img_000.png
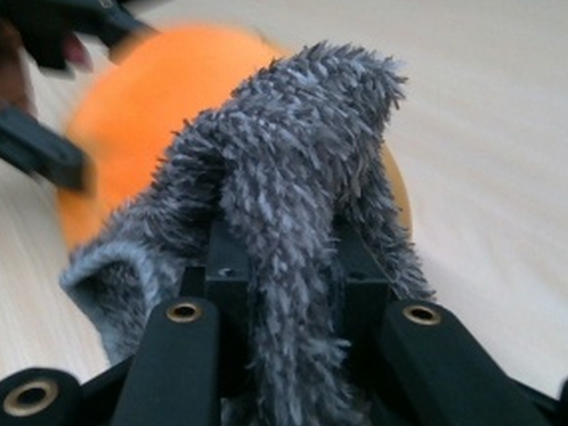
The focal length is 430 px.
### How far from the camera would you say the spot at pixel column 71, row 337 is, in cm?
Depth: 21.3 centimetres.

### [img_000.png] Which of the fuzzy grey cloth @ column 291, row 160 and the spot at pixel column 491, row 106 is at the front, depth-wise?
That's the fuzzy grey cloth @ column 291, row 160.

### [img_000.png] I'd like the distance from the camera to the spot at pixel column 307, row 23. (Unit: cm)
44.9 centimetres from the camera.

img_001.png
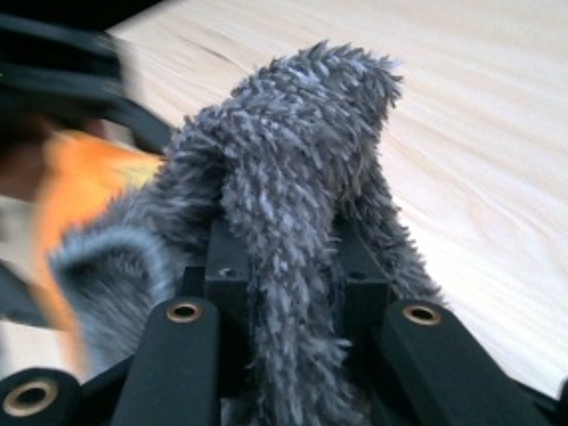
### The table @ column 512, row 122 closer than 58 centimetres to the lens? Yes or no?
Yes

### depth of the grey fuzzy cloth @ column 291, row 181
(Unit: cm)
Estimated at 7.6 centimetres.

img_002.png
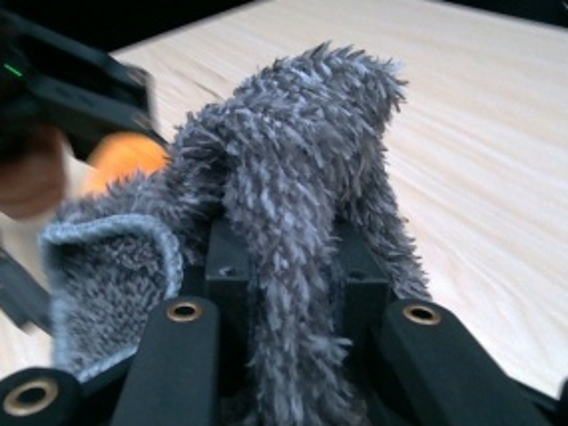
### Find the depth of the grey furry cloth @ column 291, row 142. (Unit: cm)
7.9 centimetres or so.

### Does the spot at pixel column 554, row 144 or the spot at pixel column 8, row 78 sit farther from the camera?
The spot at pixel column 554, row 144 is farther.

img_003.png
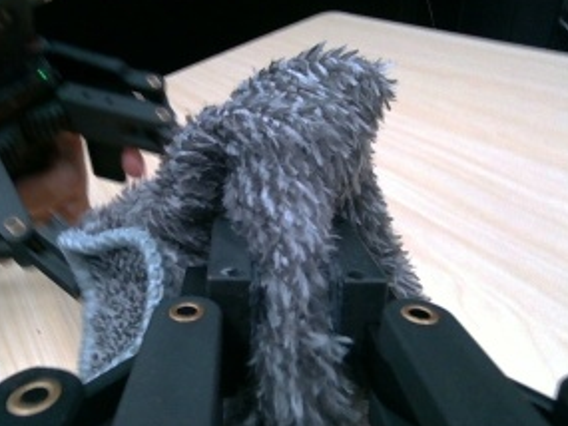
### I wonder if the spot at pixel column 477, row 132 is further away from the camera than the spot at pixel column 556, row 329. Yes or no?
Yes

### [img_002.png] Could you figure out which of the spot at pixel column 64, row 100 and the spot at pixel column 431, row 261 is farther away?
The spot at pixel column 431, row 261 is the farther one.

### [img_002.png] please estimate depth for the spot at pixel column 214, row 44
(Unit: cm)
Roughly 52.2 centimetres from the viewpoint.

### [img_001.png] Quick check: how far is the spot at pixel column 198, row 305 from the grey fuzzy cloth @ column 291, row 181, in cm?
Best guess: 2.6 centimetres.

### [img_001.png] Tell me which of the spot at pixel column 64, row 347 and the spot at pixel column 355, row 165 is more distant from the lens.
It's the spot at pixel column 64, row 347.

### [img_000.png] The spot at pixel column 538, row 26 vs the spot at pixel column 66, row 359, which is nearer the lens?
The spot at pixel column 66, row 359 is closest.

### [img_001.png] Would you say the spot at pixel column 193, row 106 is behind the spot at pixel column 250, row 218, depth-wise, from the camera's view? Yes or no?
Yes

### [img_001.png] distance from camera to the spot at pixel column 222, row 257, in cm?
About 7.3 centimetres.

